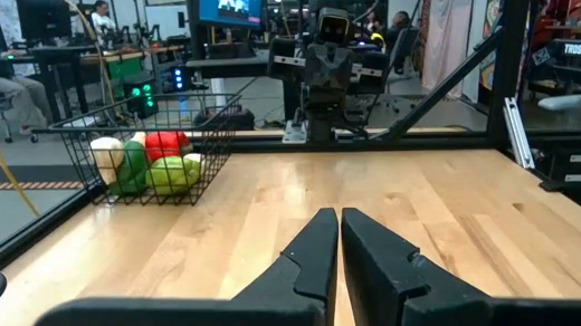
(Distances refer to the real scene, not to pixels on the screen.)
the point at <510, 54> ↔ the point at <330, 79> distance ... 398 millimetres
estimated depth of the point at <510, 54> ... 671 millimetres
camera depth of the point at <437, 137> ... 773 millimetres
d(the point at <50, 30>, the point at <402, 168>) ... 4075 millimetres
the point at <402, 168> camera range ... 650 millimetres
distance between the point at <238, 192> and the point at <437, 137> ... 457 millimetres
viewer distance to the point at <50, 30> ... 3583 millimetres
